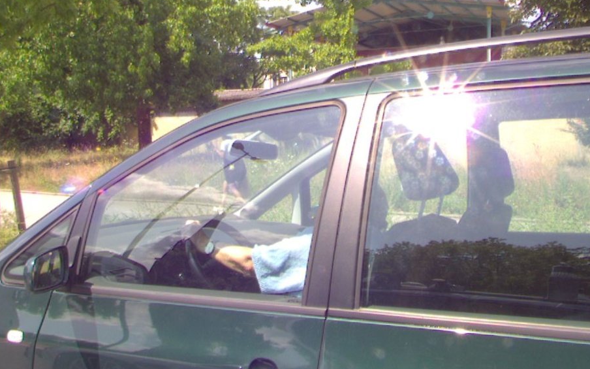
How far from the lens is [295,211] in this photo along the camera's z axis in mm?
3443

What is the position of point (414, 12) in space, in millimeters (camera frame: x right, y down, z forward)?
(8996, -12534, 48249)

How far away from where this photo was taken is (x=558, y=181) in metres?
1.42

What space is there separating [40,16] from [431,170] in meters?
7.50

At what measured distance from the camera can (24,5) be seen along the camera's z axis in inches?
284

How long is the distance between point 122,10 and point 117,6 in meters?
0.10

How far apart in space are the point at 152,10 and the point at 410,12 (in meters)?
33.0

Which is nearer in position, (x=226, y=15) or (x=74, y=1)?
(x=74, y=1)

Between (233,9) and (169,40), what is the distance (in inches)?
164

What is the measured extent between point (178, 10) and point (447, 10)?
32.0 m

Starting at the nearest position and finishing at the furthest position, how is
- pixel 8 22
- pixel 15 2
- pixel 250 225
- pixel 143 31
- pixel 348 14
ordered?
pixel 250 225
pixel 15 2
pixel 8 22
pixel 348 14
pixel 143 31

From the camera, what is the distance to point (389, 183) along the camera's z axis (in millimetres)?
1660

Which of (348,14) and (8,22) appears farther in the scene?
(348,14)

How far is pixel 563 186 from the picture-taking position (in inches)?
57.1

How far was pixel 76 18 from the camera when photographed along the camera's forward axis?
831cm

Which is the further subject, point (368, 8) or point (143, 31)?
point (143, 31)

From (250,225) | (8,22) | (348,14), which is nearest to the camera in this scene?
(250,225)

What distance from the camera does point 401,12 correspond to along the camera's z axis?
4834 centimetres

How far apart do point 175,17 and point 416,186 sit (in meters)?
18.4

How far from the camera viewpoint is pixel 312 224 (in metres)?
3.54

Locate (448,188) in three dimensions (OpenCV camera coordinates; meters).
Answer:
(0.38, 0.01, 1.63)

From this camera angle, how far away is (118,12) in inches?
345

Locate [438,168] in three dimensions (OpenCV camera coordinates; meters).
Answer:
(0.37, -0.04, 1.69)
